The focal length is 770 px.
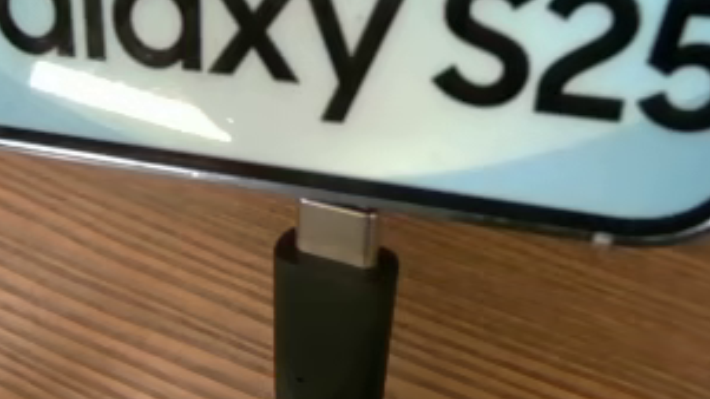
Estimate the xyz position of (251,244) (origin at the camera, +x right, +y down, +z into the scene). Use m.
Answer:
(-0.036, 0.015, 0.265)

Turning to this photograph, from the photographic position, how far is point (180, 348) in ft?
0.912

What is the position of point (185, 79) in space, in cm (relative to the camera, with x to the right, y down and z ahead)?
(-1.3, -0.9, 5.8)

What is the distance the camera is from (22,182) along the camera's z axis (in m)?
0.287

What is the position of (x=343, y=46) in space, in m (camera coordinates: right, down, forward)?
(-0.001, -0.011, 0.054)

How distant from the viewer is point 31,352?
29.6cm

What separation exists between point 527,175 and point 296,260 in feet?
0.110

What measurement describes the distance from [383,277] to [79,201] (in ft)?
0.743

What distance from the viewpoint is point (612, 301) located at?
23.5cm

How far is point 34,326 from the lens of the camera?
0.966ft

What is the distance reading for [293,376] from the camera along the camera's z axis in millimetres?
86

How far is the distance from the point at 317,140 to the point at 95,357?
258 millimetres

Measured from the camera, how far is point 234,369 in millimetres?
273

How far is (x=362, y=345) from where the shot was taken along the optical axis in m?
0.083

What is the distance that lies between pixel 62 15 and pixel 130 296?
9.27 inches

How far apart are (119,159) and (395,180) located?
23mm

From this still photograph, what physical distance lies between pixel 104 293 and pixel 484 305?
14.0 cm

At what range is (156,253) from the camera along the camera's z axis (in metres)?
0.275
